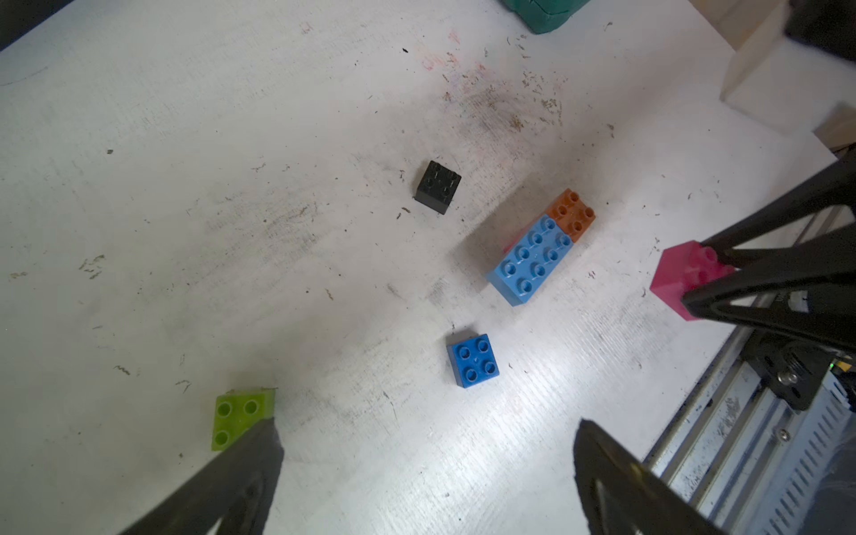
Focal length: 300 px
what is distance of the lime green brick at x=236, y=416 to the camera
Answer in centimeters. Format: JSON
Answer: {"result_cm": 19.6}
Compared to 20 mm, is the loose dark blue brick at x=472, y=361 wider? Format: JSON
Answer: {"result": true}
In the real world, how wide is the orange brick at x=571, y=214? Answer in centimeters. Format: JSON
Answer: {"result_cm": 3.2}
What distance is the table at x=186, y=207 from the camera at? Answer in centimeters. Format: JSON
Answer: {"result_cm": 24.0}
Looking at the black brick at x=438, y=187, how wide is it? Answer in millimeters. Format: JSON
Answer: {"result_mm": 31}
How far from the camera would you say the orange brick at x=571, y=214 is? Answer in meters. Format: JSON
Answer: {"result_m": 0.234}
